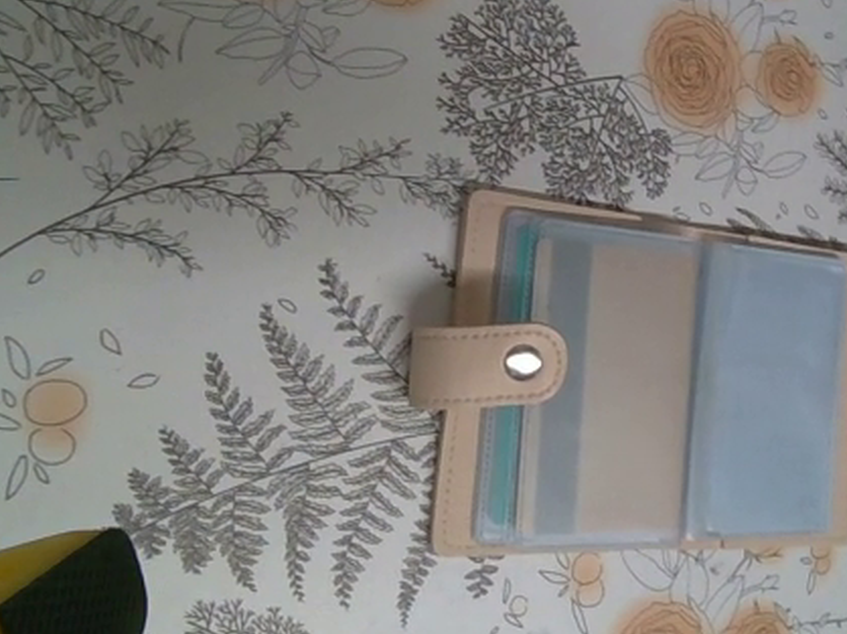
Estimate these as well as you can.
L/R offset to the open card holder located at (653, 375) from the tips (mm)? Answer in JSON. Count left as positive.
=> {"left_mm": -43}
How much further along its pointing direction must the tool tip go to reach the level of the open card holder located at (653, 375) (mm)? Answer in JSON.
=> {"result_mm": 136}
